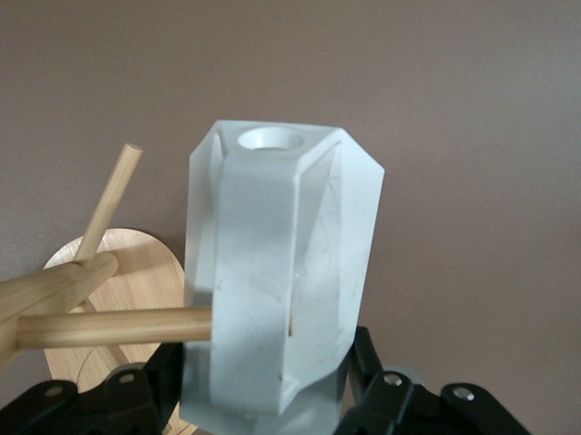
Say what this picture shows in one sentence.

A white faceted object with a round opening in its top sits between black gripper fingers, next to a wooden stand with pegs.

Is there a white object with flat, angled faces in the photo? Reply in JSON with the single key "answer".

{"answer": "yes"}

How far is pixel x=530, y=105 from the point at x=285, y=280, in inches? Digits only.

23.6

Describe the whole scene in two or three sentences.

A white, angular object stands in the middle of the view, with black gripper parts on both sides at the bottom. To its left is a light wooden structure with round pegs and a round wooden disc. The background is a plain brownish-grey surface.

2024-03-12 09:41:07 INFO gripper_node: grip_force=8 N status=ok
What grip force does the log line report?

The log reports a grip force of 8 N.

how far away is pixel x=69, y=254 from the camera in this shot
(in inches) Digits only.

12.4

